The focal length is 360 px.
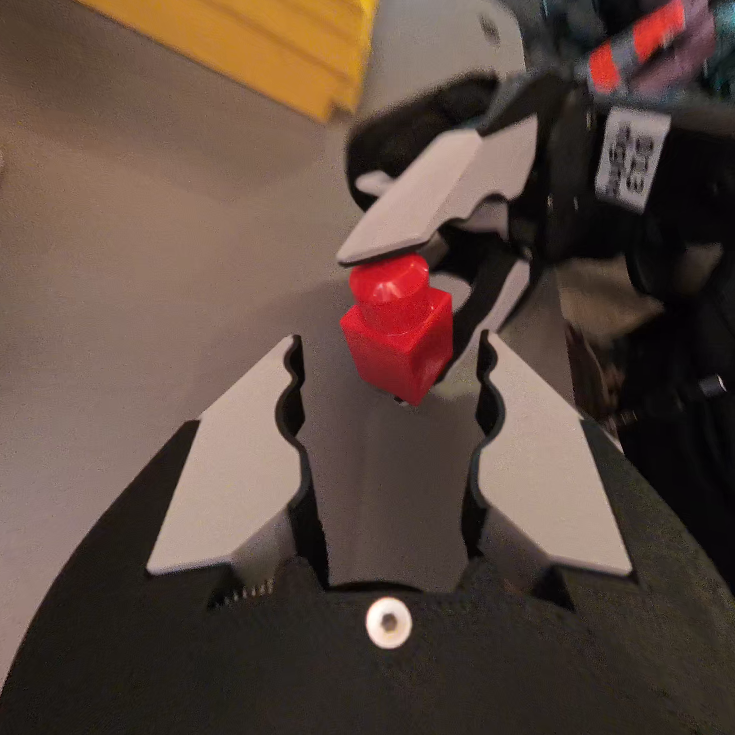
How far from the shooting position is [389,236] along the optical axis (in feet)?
0.369

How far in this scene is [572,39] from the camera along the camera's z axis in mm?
2364

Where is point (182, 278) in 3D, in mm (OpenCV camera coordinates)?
(-122, -60, 252)

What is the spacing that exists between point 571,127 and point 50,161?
303 mm

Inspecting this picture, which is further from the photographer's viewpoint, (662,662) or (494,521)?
(494,521)

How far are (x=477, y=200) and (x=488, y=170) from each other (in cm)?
1.1

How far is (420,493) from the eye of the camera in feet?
0.874

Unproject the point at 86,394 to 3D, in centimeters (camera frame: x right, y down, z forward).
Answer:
(-15.5, 1.5, 21.3)

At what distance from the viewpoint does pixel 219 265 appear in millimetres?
264

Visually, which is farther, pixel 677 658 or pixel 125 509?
pixel 125 509

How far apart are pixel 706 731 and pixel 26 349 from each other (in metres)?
0.286

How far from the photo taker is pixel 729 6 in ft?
3.818

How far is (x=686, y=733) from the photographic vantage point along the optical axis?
3.7 cm

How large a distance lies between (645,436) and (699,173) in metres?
0.291

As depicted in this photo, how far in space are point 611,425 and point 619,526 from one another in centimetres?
37.8

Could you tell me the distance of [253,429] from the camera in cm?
8.9

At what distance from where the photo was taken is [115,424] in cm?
21.4

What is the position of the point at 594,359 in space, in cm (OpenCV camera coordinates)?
(28.0, -1.0, 42.4)

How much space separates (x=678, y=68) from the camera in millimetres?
1222

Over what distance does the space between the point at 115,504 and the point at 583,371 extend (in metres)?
0.461

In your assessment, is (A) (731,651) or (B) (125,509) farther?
(B) (125,509)
